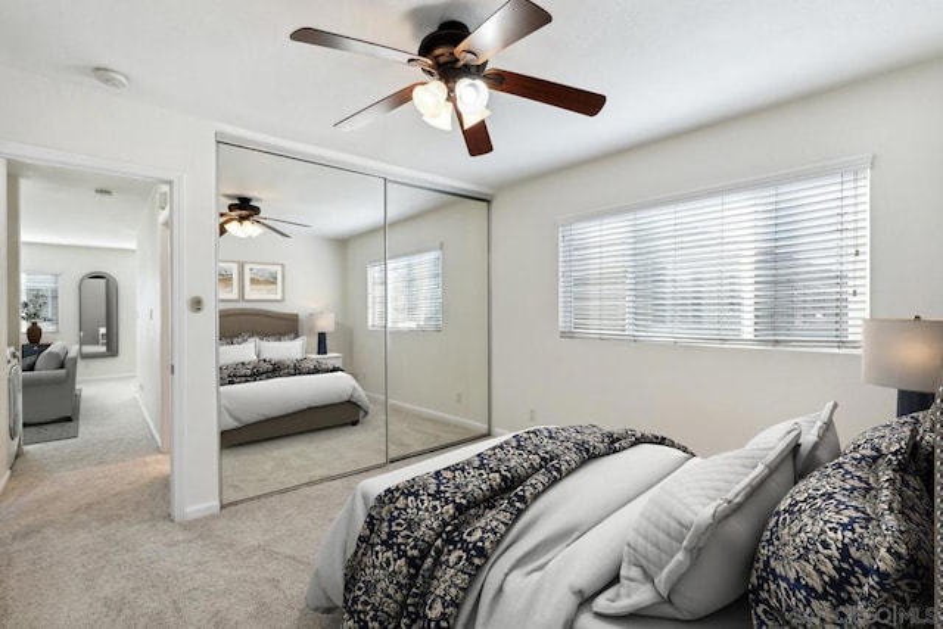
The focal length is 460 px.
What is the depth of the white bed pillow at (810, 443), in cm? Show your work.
Edges: (746, 446), (838, 404)
Actual span ≈ 29.7 cm
Span in the image = √((838 - 746)² + (446 - 404)²) = 101 px
Depth = focal length · actual span / span in the image = 460 · 29.7 / 101 = 135.3 cm
